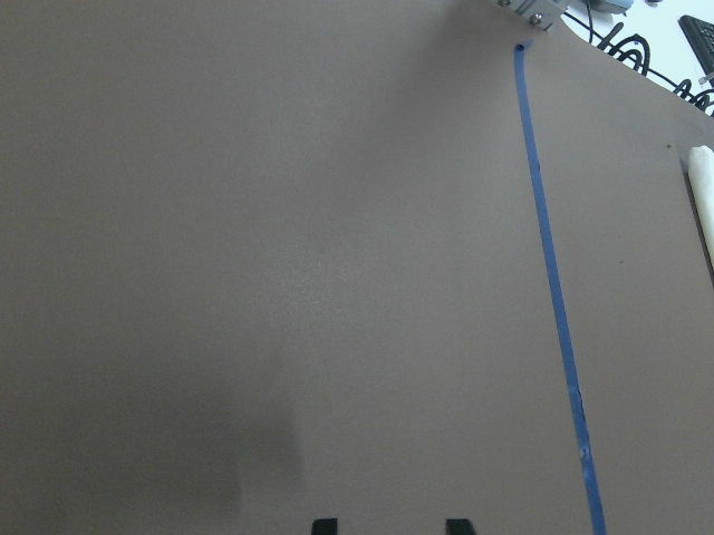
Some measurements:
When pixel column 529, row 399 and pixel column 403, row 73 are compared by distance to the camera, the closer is pixel column 529, row 399.
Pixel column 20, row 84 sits 19.3 cm from the camera.
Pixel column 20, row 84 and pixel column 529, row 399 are 26.5 cm apart.
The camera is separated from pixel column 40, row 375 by 16.4 cm.
